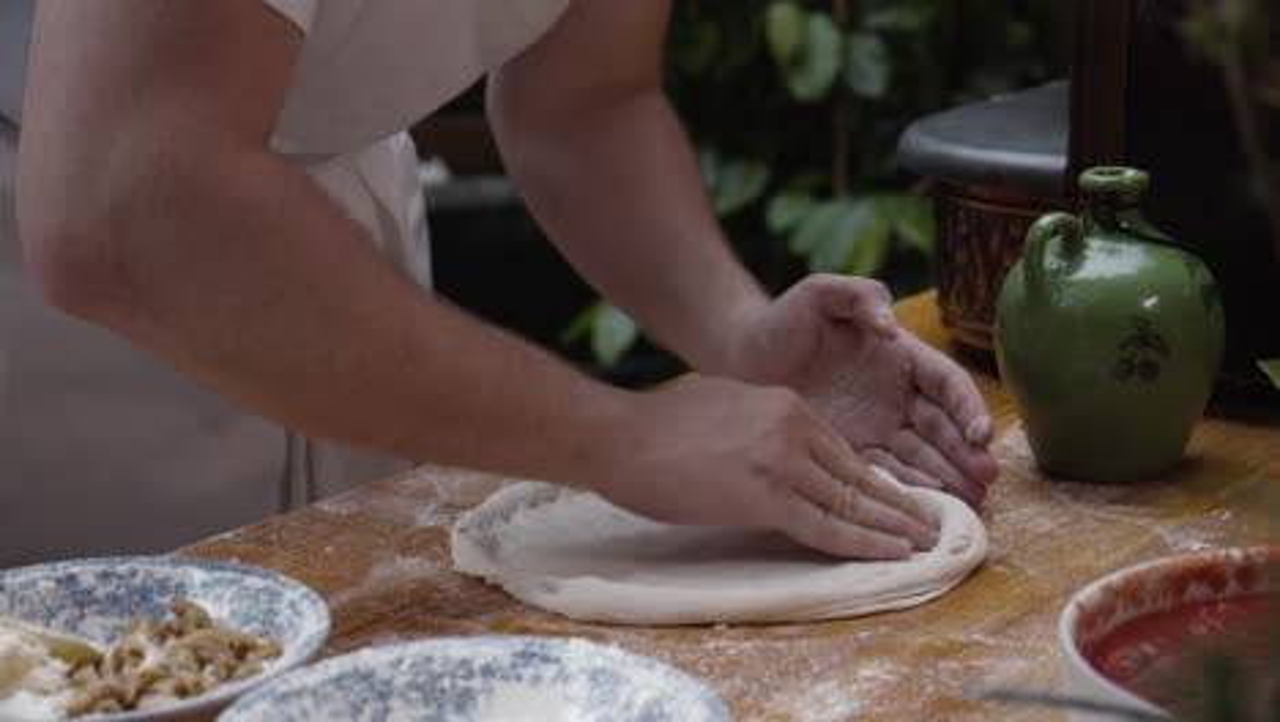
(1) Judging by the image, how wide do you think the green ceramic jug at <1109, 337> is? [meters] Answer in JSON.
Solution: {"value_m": 0.14}
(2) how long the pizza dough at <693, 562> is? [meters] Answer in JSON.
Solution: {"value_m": 0.29}
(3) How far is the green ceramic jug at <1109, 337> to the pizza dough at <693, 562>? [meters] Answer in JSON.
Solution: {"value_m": 0.31}
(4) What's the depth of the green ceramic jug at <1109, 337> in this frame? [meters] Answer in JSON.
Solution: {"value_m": 1.49}
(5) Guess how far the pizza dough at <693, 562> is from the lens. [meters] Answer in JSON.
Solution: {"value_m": 1.38}
